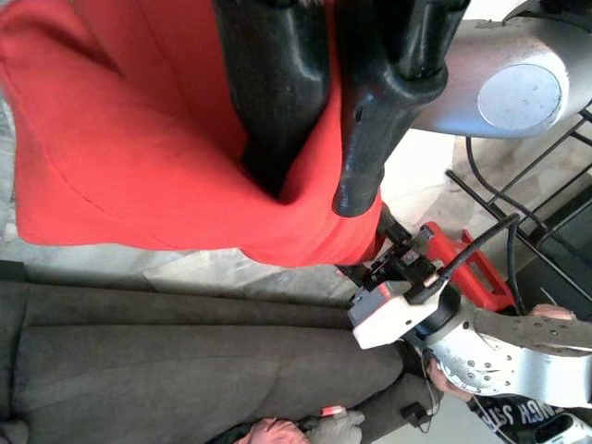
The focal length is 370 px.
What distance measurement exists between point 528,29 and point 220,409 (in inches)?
43.44

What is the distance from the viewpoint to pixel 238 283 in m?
1.38

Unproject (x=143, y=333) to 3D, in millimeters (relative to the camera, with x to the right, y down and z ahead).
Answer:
(-411, 298, 973)

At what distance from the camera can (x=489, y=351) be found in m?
0.27

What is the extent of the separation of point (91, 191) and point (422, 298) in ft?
0.68

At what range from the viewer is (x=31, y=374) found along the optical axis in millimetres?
819

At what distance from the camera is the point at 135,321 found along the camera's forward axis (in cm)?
100.9

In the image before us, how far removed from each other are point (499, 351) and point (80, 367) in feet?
3.00

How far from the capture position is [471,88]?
0.28 metres

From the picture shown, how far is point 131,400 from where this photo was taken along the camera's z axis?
898 millimetres

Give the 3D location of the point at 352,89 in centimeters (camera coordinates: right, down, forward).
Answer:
(0.9, -2.2, 6.0)

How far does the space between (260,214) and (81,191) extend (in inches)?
1.56

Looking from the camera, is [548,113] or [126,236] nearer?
[126,236]

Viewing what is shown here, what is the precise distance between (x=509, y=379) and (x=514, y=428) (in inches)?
3.68

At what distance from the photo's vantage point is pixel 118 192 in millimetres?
72

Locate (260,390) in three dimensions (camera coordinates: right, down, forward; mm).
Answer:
(-118, 521, 1129)

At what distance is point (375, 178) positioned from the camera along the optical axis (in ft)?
0.26

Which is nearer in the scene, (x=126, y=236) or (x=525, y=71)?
(x=126, y=236)

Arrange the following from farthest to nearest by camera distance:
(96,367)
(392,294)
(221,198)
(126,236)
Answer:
(96,367)
(392,294)
(126,236)
(221,198)

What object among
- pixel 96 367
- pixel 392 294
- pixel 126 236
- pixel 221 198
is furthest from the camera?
pixel 96 367

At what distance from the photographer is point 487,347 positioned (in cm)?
26.7

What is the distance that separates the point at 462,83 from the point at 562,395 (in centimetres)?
22.9

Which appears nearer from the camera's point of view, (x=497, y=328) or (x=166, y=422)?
(x=497, y=328)
